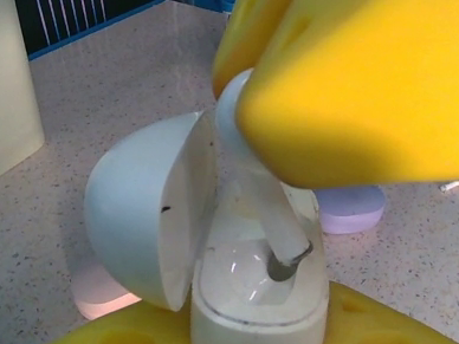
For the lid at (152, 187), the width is 0.021 m.
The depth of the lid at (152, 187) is 0.060 m.
